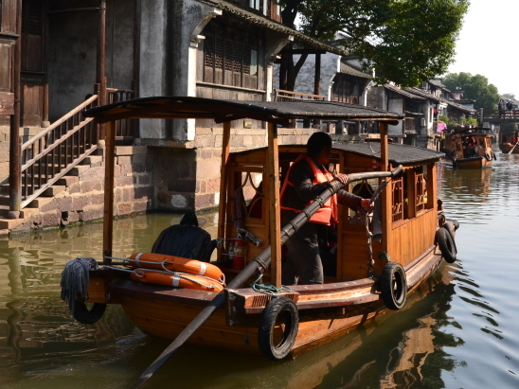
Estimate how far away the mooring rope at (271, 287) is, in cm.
595.3
